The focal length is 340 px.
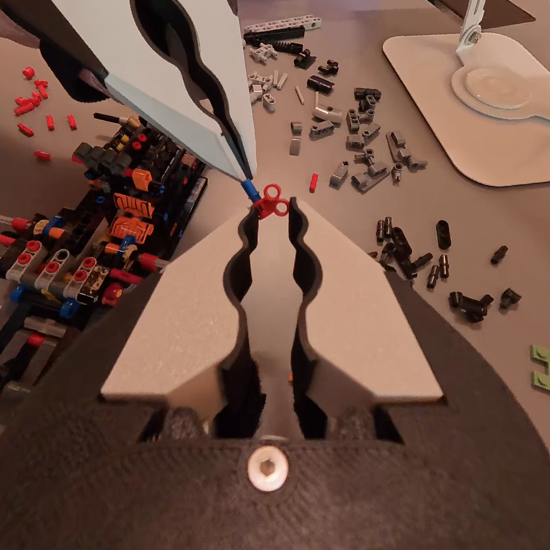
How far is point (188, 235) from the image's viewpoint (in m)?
0.233

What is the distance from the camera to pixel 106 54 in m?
0.110

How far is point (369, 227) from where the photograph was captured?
24.4 centimetres

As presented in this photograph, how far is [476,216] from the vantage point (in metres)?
0.253

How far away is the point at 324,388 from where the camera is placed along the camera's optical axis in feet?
0.244

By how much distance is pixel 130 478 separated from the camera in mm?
52

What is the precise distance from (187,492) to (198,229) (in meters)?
0.199

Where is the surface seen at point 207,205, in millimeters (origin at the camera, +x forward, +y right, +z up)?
(244, -49, 53)

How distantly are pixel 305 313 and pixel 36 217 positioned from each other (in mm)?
209

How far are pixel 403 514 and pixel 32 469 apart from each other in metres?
0.055

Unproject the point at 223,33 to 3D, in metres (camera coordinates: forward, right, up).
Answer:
(0.124, -0.021, 0.098)

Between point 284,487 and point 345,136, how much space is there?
0.286 metres

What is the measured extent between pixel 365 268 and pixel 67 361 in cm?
7.5

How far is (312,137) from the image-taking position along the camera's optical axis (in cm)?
28.2

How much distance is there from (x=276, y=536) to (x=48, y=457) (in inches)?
1.50

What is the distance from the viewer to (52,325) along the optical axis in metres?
0.190

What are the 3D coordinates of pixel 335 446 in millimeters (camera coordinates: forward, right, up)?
(56, 9, -26)

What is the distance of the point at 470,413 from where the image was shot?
6.4 cm
